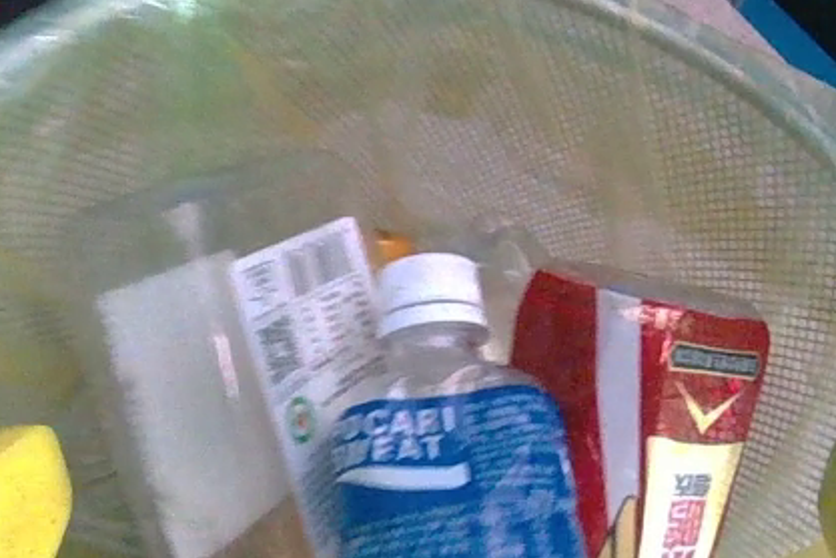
If someone pokes the left side of the white barcode label seen at column 307, row 326 from the camera's perspective, does it slide closer or farther with respect to the red-and-cream pack seen at column 652, row 446?
A) closer
B) farther

A

If the robot exchanged the positions of the white barcode label seen at column 307, row 326 and the red-and-cream pack seen at column 652, row 446, would the white barcode label seen at column 307, row 326 appear on the right or left of the red-and-cream pack seen at column 652, row 446?
A) left
B) right

B

